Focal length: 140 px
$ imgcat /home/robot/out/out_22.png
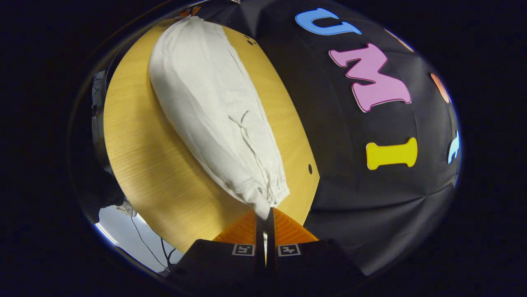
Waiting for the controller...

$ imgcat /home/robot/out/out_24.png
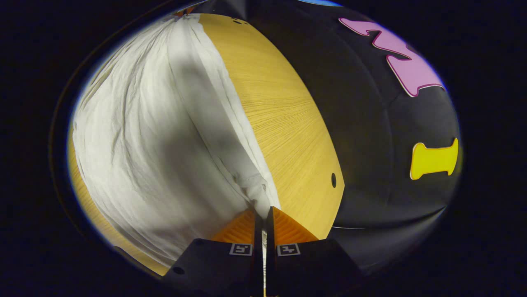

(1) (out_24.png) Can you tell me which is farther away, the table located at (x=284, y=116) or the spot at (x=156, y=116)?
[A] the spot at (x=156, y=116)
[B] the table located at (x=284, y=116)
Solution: [B]
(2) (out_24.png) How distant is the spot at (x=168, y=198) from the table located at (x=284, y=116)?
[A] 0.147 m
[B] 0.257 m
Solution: [B]
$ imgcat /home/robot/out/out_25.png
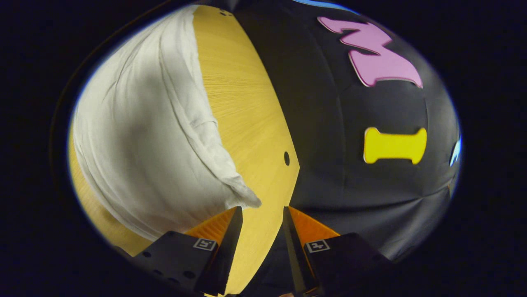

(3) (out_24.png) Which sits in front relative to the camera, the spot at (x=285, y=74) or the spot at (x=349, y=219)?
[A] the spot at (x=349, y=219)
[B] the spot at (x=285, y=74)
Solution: [B]
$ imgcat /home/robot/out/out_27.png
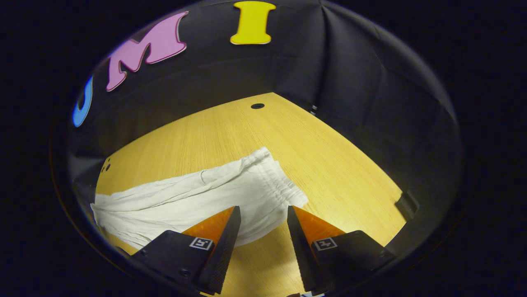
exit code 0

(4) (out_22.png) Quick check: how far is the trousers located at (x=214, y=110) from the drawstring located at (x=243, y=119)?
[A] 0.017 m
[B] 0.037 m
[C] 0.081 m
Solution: [C]
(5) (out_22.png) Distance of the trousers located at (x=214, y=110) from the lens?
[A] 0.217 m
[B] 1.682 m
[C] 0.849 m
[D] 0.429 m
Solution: [A]
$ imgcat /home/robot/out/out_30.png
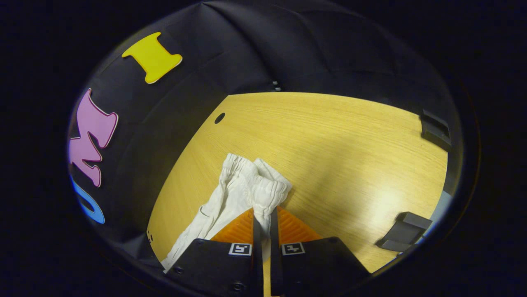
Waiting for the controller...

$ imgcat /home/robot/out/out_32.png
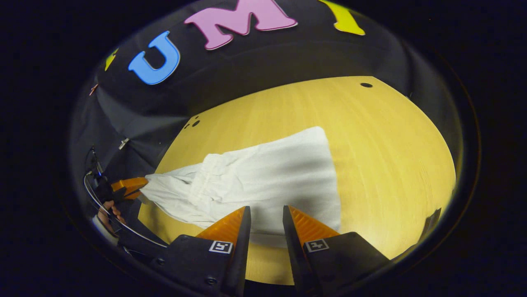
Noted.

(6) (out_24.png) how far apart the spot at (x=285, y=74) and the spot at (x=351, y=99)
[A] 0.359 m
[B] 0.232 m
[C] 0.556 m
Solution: [B]
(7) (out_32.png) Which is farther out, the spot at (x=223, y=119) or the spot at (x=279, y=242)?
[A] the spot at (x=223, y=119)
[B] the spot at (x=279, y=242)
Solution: [A]
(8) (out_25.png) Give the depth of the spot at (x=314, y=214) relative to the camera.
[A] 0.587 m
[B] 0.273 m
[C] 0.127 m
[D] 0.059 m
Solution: [A]
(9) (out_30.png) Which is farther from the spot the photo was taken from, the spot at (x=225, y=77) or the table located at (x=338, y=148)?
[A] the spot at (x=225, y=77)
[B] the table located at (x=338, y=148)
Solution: [A]
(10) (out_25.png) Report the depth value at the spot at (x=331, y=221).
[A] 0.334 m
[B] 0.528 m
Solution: [B]
